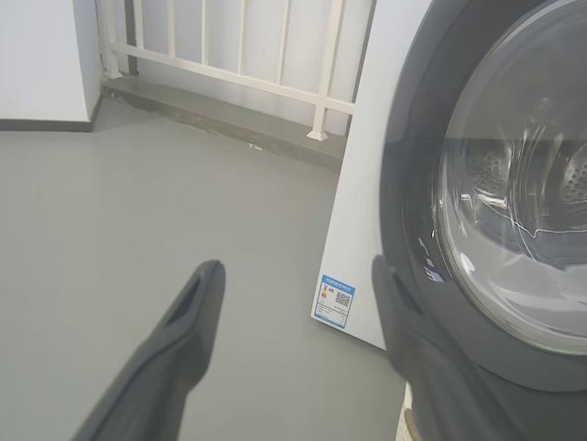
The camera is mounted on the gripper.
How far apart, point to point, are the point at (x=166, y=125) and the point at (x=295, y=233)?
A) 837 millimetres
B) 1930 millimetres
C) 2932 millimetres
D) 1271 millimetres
A) 837 millimetres
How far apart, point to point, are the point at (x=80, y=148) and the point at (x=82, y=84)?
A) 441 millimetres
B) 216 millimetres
B) 216 millimetres
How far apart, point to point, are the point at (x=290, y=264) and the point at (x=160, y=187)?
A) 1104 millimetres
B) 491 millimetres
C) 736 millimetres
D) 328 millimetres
B) 491 millimetres
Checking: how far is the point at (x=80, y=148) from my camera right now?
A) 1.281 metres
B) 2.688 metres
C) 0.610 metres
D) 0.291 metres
A) 1.281 metres
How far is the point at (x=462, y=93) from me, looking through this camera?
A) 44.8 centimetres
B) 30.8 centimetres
A) 44.8 centimetres
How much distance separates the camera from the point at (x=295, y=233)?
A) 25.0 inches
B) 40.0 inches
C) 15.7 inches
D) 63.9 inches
B) 40.0 inches
